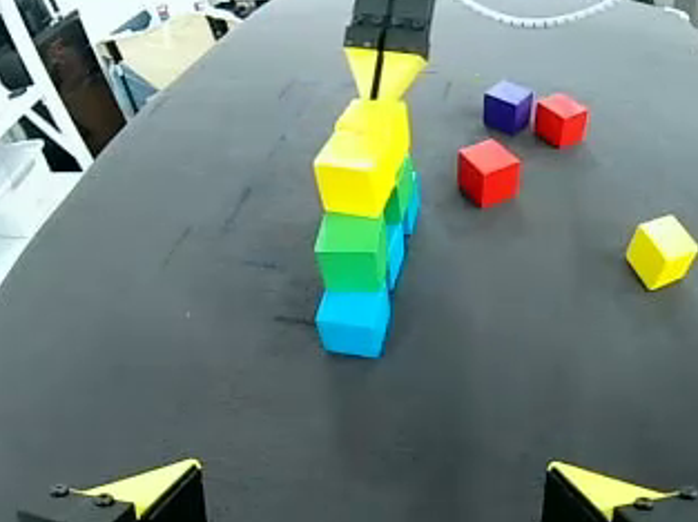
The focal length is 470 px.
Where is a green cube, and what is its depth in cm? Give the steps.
Location: (353, 244)
Edge pixels: (351, 217), (351, 291)
Apparent size = 291 - 217 = 74 px
Actual size ≈ 3.6 cm
Depth = focal length * actual size / apparent size = 470 * 3.6 / 74 = 22.9 cm
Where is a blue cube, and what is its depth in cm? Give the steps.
Location: (353, 320)
Edge pixels: (317, 323), (386, 323)
Apparent size = 386 - 317 = 69 px
Actual size ≈ 3.4 cm
Depth = focal length * actual size / apparent size = 470 * 3.4 / 69 = 23.2 cm
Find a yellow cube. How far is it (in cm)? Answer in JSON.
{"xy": [658, 253], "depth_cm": 23.5}
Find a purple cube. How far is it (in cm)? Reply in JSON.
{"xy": [507, 99], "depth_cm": 33.6}
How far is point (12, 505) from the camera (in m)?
0.213
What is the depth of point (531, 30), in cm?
48.9
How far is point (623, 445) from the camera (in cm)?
20.2
